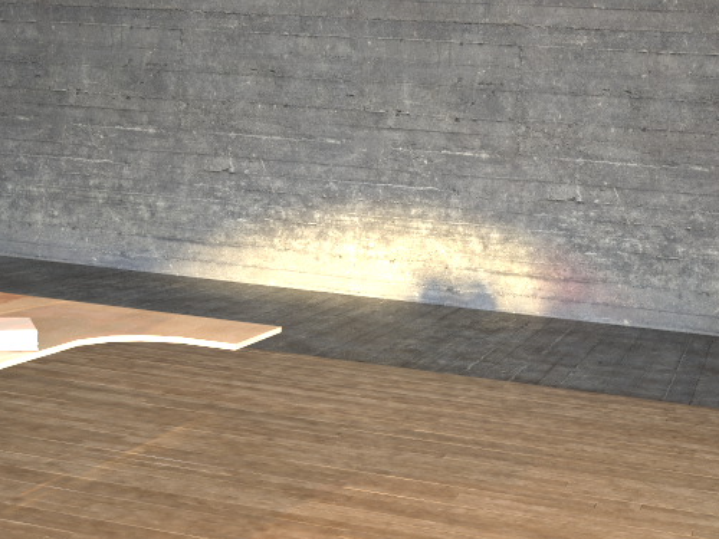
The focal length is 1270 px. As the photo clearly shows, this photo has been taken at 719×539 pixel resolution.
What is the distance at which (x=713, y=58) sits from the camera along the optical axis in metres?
9.53

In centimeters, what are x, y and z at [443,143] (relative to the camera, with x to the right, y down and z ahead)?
(69, -103, 1028)

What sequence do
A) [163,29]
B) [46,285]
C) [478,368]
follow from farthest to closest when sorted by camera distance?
[163,29] > [46,285] > [478,368]

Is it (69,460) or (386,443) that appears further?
(386,443)

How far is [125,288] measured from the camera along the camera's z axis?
405 inches

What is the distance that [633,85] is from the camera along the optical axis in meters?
9.75

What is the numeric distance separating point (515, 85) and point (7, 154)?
4.74 m

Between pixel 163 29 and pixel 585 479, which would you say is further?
pixel 163 29

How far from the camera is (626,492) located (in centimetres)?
525

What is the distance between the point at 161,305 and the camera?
9556mm

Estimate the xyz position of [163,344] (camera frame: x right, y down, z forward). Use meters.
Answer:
(-1.17, 0.44, 7.70)

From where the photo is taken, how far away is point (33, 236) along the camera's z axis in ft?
38.1

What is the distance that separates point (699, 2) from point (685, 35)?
0.89 ft

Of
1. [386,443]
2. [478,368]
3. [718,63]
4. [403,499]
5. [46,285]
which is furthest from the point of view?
[46,285]

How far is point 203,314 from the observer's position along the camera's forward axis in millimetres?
9293

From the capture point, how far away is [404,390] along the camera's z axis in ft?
22.5

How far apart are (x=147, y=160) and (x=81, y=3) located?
1538 millimetres

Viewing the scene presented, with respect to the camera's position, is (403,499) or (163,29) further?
(163,29)

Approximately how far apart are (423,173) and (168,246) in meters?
2.41

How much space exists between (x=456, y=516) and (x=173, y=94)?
6962mm

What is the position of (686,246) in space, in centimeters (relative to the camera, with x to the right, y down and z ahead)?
(252, -18, 975)

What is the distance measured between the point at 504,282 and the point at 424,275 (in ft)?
2.18

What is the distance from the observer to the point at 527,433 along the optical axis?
6.10m
